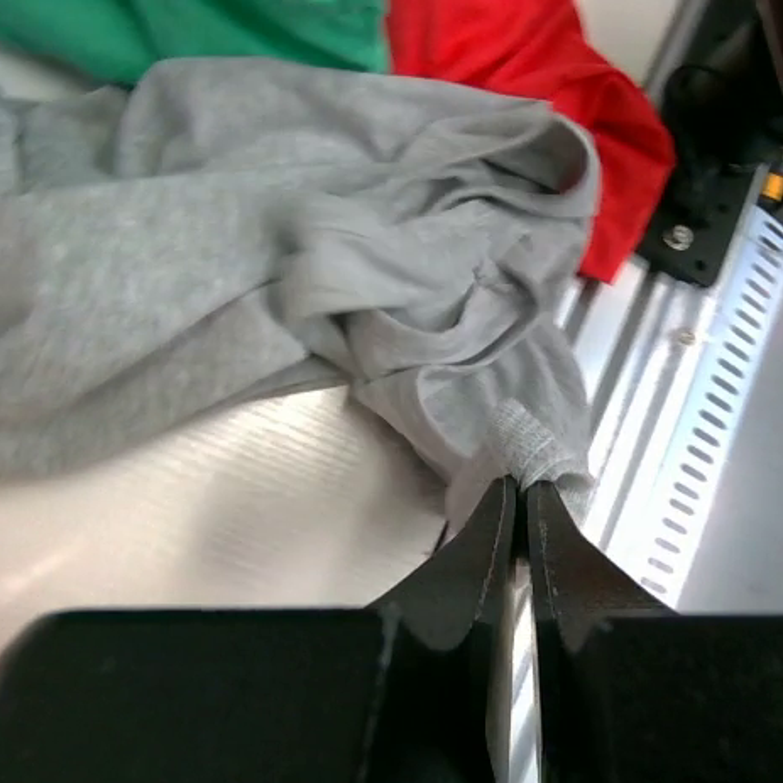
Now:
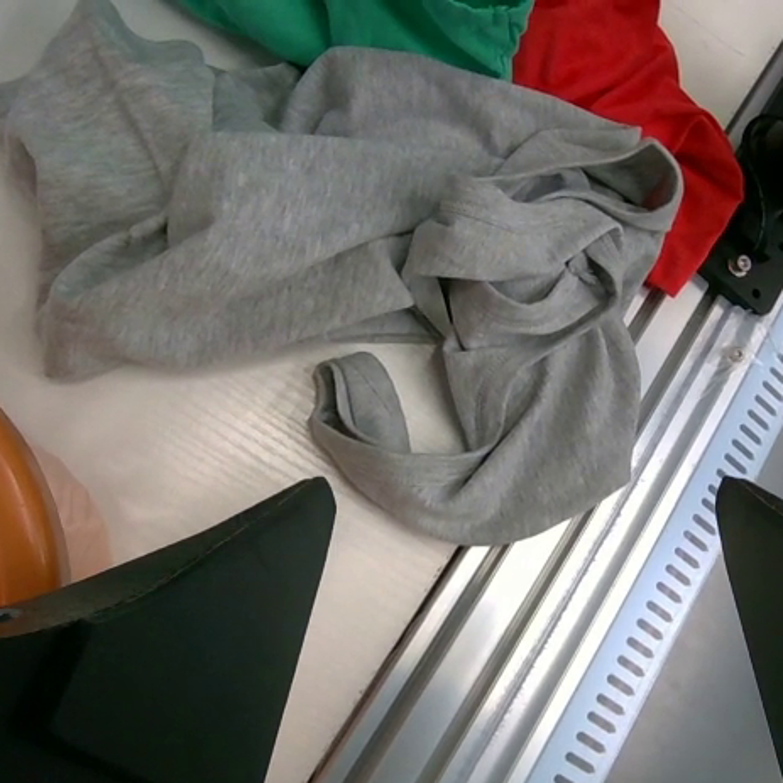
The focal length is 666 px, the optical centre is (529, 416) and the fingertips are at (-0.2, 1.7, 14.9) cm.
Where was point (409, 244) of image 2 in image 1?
[284, 288]
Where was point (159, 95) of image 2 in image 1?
out of view
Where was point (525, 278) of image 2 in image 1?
[428, 301]
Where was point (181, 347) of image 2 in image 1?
[36, 454]
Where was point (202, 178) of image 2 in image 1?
[10, 257]
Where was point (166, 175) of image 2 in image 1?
out of view
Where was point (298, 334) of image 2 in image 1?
[176, 413]
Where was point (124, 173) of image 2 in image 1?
out of view
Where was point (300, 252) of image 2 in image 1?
[154, 325]
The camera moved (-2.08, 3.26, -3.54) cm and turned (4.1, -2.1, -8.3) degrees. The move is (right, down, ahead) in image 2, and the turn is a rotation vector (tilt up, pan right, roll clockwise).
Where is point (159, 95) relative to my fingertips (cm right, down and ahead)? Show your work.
In image 1: out of view, so can't triangulate
Depth by eye ≈ 25.2 cm
Right of the camera ≈ -14.2 cm
Down from the camera ≈ -12.3 cm
From the fingertips = (right, down, depth) − fingertips = (-14.2, -12.3, 25.2) − (-0.2, 1.7, 14.9) = (-14.0, -14.0, 10.3) cm
Between the fingers? no
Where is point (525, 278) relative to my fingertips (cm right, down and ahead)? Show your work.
In image 1: (428, 301)
Lens distortion: small
With the camera's turn undone = (428, 301) rotated by (-4.1, 2.1, 8.3) degrees = (468, 338)
Parallax in y = 338 − 278 = 60 px
Pixels from centre = 338 − 416 = -78 px
Depth = (focal length × move down − pixels from centre × move ahead) / parallax = (666 × 3.26 − (-78) × (-3.54)) / 60 = (2171.16 − 276.12) / 60 = 1895.04 / 60 = 31.6 cm
Right of the camera = (x − centre x) × depth / focal length = (525 − 529) × 31.6 / 666 = -0.2 cm
Down from the camera = (y − centre y) × depth / focal length = (278 − 416) × 31.6 / 666 = -6.5 cm
From the fingertips = (right, down, depth) − fingertips = (-0.2, -6.5, 31.6) − (-0.2, 1.7, 14.9) = (0.0, -8.2, 16.7) cm
Between the fingers? no
